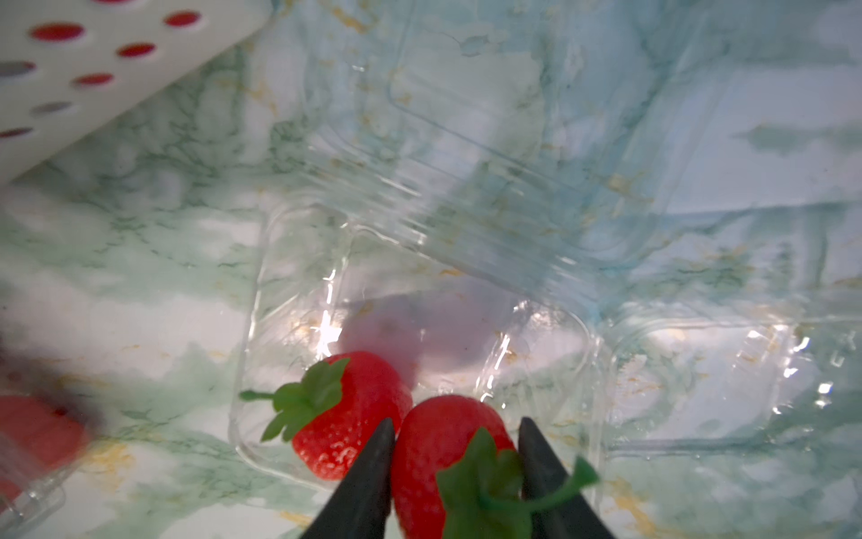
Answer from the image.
Give the distance from the end effector fingertips to the strawberry @ (437, 448). 0.020 metres
